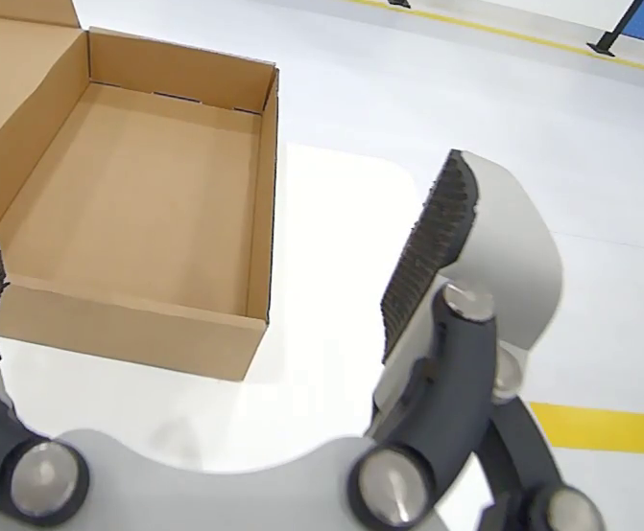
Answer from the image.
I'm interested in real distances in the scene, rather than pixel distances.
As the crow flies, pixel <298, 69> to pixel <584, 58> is 6.1 ft.
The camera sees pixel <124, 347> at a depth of 0.9 ft.
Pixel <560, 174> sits 5.9 ft from the camera.
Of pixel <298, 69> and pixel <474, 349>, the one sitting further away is pixel <298, 69>.
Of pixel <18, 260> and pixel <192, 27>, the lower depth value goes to pixel <18, 260>.
